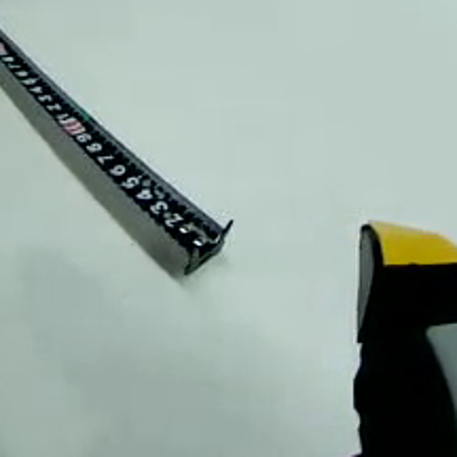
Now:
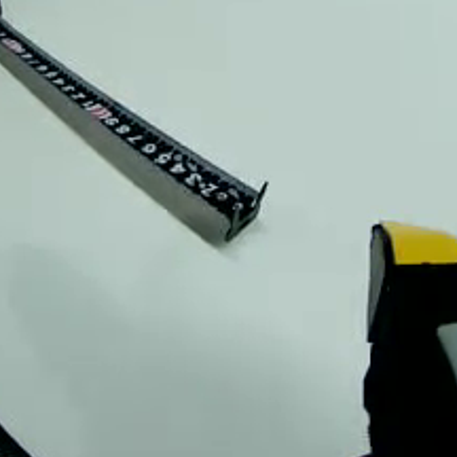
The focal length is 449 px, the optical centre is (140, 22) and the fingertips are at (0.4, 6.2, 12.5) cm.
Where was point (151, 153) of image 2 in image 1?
[119, 176]
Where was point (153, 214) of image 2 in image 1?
[117, 239]
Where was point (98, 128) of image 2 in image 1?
[69, 143]
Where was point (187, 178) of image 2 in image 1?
[152, 206]
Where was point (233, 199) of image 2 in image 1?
[196, 234]
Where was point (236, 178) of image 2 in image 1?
[202, 211]
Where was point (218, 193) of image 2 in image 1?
[182, 225]
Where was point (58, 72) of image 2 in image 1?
[37, 80]
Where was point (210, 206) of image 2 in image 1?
[172, 238]
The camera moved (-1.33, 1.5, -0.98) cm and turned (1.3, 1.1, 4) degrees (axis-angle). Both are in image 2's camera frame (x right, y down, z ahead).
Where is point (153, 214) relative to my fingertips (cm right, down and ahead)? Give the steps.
Match in image 1: (117, 239)
Lens distortion: too large to triangulate
Estimated depth ≈ 20.1 cm
Right of the camera ≈ 0.6 cm
Down from the camera ≈ 9.2 cm
From the fingertips = (right, down, depth) − fingertips = (0.6, 9.2, 20.1) − (0.4, 6.2, 12.5) = (0.2, 3.0, 7.6) cm
Is that point where the fingertips would close? no
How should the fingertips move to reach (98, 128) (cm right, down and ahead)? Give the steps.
Match in image 1: (69, 143)
Lens distortion: too large to triangulate
Estimated depth ≈ 24.1 cm
Right of the camera = (x − centre x) × depth / focal length = (98 − 140) × 24.1 / 449 = -2.3 cm
Down from the camera = (y − centre y) × depth / focal length = (128 − 22) × 24.1 / 449 = 5.7 cm
From the fingertips = (right, down, depth) − fingertips = (-2.3, 5.7, 24.1) − (0.4, 6.2, 12.5) = (-2.7, -0.5, 11.6) cm
Is that point where the fingertips would close? no
